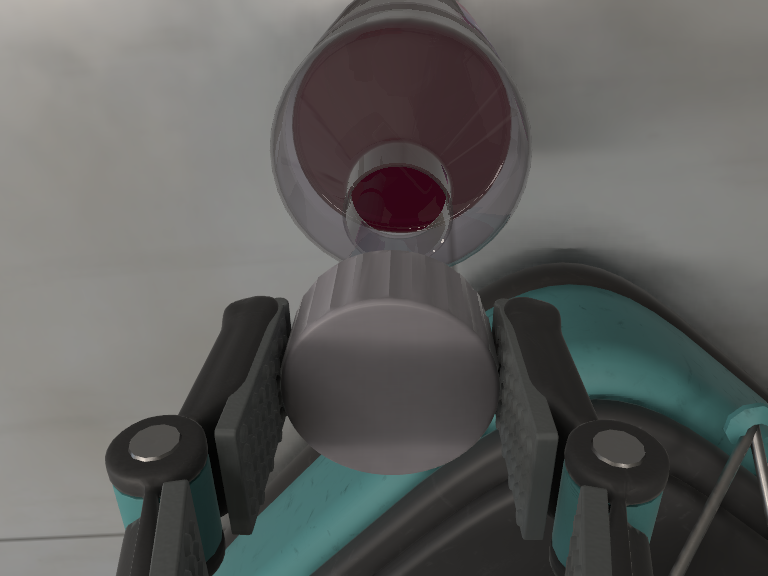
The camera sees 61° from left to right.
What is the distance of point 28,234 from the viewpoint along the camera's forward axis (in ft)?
1.622

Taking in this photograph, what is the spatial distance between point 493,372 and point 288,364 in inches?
1.58

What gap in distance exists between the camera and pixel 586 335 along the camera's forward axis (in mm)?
382

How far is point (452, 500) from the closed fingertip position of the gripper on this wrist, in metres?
0.277

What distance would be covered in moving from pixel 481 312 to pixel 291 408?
4.4 cm

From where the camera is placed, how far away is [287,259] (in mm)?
497

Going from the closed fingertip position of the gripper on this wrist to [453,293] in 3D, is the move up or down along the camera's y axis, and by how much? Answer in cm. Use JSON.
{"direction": "up", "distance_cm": 1.8}

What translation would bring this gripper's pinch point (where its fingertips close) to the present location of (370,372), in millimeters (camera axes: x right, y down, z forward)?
(-4, -3, -7)

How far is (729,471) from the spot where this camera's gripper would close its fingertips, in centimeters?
26.5

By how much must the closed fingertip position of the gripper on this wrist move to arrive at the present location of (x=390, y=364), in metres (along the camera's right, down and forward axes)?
(0.000, -0.004, -0.008)

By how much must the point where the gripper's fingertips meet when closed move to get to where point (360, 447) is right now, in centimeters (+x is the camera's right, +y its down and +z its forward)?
(-0.6, 1.4, 0.3)

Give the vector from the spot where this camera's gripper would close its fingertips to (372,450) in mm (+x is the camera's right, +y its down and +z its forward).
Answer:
(-4, 15, 3)

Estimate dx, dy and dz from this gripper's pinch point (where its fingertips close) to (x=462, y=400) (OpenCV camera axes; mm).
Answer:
(14, 3, -4)

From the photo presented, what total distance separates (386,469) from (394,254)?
1.82 inches

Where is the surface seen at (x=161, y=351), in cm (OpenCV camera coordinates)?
(-18.4, 5.3, 54.2)

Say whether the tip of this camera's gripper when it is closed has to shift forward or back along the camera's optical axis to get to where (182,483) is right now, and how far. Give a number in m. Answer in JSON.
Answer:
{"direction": "back", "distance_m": 0.041}

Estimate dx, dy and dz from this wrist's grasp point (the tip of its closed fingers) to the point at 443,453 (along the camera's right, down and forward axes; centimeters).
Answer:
(1.1, 1.6, 0.3)

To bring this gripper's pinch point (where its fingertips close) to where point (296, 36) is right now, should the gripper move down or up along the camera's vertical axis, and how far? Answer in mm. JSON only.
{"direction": "up", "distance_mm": 180}

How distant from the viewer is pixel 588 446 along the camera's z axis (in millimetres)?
99

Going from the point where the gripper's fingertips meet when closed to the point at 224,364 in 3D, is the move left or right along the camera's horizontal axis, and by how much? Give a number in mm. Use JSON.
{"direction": "left", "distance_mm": 30}
